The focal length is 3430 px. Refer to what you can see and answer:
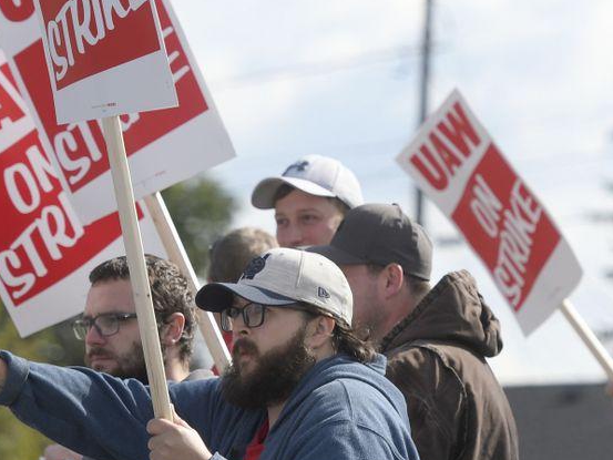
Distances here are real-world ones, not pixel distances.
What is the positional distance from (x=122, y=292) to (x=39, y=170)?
2263 mm

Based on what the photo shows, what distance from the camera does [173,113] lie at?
946 cm

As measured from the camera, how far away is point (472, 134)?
42.5 ft

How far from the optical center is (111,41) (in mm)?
7592

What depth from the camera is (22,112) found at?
11082 millimetres

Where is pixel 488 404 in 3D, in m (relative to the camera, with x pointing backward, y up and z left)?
(-8.51, -0.43, -0.45)

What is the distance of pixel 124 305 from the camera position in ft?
29.2

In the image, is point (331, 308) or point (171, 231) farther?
point (171, 231)

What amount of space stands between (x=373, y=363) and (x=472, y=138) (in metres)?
5.61

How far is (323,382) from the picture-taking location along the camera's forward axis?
701 cm

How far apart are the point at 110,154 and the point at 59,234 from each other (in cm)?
351

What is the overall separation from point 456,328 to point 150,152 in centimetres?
124

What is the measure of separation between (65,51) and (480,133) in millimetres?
5268

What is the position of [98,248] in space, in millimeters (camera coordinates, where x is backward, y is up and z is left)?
(-10893, -60, 659)

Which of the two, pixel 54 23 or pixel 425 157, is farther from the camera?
pixel 425 157

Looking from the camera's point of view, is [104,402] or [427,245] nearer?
[104,402]

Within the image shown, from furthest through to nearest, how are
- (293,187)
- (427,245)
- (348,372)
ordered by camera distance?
(293,187)
(427,245)
(348,372)

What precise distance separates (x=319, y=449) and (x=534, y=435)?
4100 centimetres

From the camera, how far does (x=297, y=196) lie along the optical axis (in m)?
11.2

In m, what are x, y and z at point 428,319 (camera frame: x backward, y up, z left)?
(-8.68, -0.23, -0.31)

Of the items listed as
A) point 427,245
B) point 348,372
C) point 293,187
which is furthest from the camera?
point 293,187

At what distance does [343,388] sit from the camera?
692 cm

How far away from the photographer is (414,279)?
9.09 m
